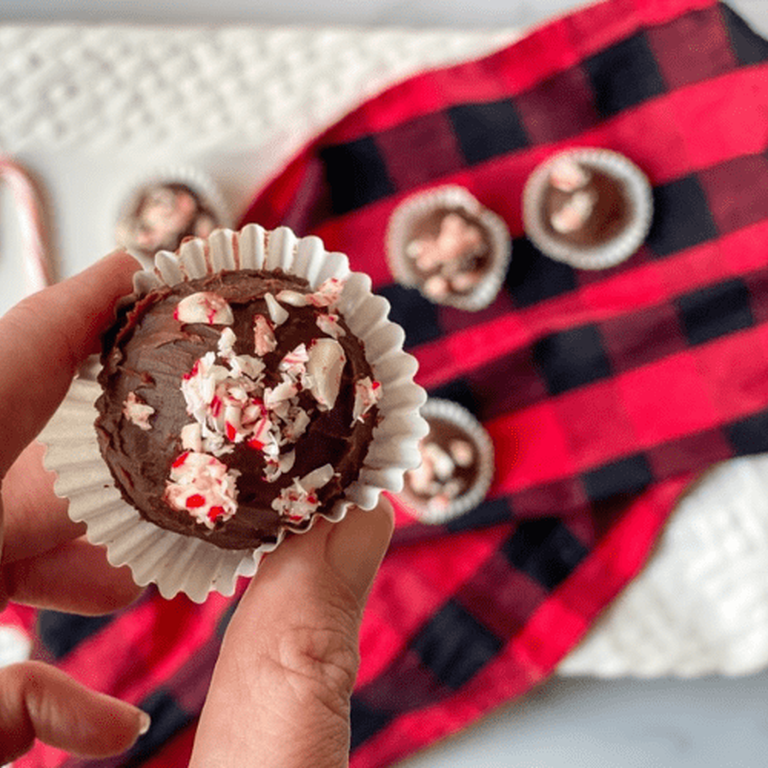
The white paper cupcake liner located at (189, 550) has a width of 53 millimetres.
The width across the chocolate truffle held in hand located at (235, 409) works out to 48 millimetres.
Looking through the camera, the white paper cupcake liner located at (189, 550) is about 168 millimetres away.
